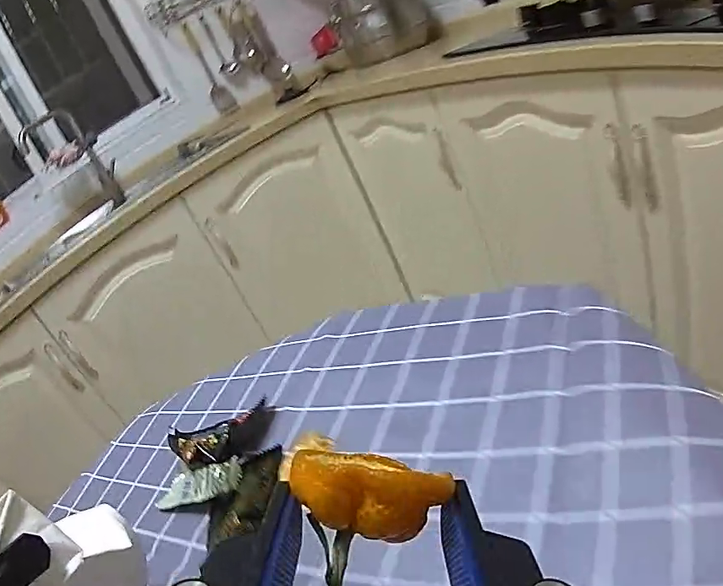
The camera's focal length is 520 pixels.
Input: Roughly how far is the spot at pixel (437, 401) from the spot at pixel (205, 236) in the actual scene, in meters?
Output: approx. 1.019 meters
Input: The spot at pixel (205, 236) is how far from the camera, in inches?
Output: approx. 47.7 inches
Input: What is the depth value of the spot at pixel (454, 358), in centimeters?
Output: approx. 33.0 centimeters
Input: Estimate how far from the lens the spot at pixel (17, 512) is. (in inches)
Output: approx. 7.1 inches
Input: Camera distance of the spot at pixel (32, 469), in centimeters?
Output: approx. 103.8 centimeters
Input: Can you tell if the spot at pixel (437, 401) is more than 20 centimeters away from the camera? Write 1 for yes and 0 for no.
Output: 1
